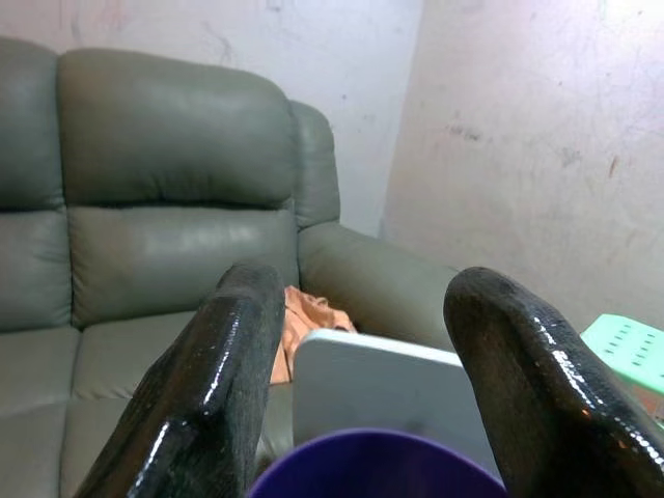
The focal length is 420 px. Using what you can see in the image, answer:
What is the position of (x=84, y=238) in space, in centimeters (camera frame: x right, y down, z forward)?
(-52.1, -2.2, 86.5)

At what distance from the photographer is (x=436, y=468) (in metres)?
0.43

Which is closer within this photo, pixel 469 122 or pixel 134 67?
pixel 134 67

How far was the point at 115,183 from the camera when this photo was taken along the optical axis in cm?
88.0

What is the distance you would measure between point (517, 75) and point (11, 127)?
1186 millimetres

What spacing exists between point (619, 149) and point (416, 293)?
1.852 feet

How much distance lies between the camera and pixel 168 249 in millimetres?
901

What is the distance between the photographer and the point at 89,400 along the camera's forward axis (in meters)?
0.65

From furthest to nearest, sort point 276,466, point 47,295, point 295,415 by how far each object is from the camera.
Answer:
point 47,295, point 295,415, point 276,466

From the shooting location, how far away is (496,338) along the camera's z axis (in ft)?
0.25

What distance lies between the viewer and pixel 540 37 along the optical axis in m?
1.08

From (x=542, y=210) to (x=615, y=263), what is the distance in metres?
0.21

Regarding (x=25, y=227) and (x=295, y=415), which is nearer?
(x=295, y=415)

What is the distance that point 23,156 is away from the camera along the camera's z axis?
814 mm

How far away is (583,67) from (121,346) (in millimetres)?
1185

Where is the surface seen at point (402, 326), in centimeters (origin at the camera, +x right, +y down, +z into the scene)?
(13.0, 15.3, 83.0)

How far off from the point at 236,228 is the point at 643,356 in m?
0.84

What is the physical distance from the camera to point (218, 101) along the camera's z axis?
956 mm

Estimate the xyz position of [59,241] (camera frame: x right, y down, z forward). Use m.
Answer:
(-0.567, -0.015, 0.855)

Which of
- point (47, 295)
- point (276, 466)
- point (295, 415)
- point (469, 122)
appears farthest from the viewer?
point (469, 122)

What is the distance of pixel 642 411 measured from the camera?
5.8 cm

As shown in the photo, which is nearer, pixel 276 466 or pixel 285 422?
pixel 276 466

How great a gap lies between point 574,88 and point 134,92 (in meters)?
1.01
